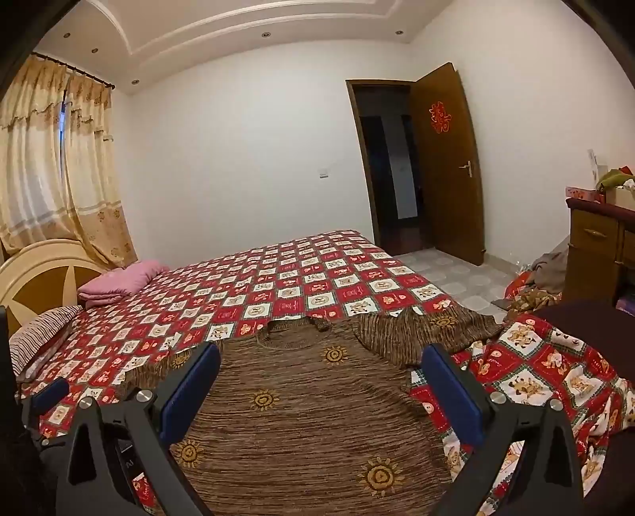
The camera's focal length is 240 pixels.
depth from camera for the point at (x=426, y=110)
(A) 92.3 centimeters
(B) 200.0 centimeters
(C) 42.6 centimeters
(B)
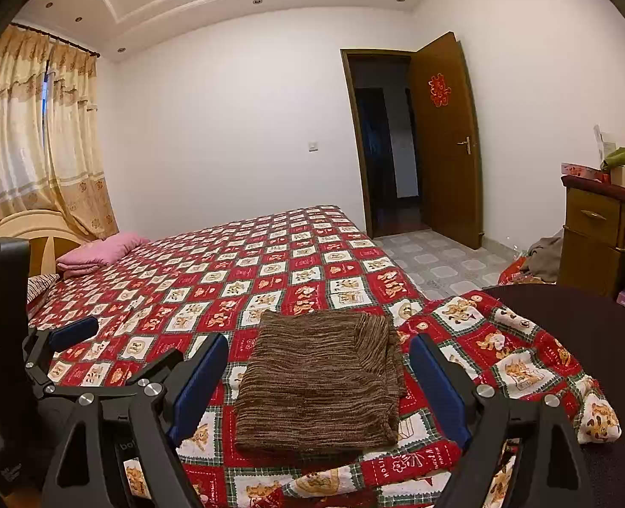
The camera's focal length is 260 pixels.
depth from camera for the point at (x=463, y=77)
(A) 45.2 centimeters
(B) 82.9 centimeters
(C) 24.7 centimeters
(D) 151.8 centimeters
(D)
